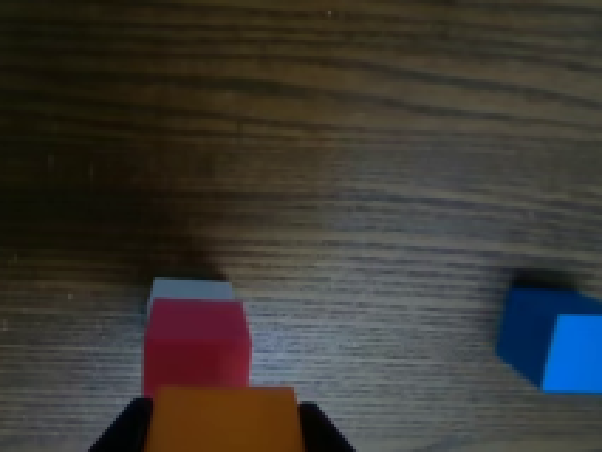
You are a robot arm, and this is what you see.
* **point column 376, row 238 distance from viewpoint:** 18 cm
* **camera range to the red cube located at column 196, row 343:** 12 cm
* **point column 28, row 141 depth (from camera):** 15 cm
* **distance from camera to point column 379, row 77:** 17 cm
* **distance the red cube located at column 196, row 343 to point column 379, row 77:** 10 cm
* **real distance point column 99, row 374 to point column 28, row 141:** 8 cm
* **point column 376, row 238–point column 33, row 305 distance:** 12 cm
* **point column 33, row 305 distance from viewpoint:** 16 cm
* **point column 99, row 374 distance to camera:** 17 cm
